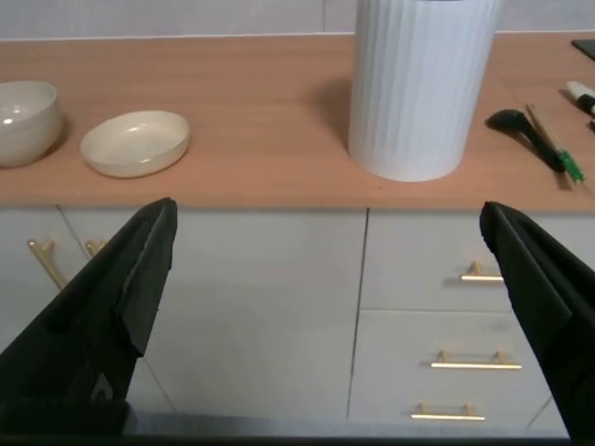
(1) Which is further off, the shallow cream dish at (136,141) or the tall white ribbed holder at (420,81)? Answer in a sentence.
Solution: For the shallow cream dish at (136,141) versus the tall white ribbed holder at (420,81), the deeper object is the shallow cream dish.
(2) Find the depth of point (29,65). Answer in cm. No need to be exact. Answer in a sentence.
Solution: Point (29,65) sits 77 centimeters from the camera.
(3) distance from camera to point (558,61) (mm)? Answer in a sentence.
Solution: From the viewpoint of this photo, point (558,61) is 695 millimeters away.
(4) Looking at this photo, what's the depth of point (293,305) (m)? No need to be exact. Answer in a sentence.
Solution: The distance between the lens and point (293,305) is 0.60 meters.
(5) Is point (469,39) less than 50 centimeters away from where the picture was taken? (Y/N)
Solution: Y.
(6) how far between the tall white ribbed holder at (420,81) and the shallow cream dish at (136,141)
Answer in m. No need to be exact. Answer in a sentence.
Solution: Taking depth into account, the tall white ribbed holder at (420,81) and the shallow cream dish at (136,141) are 0.36 meters apart.
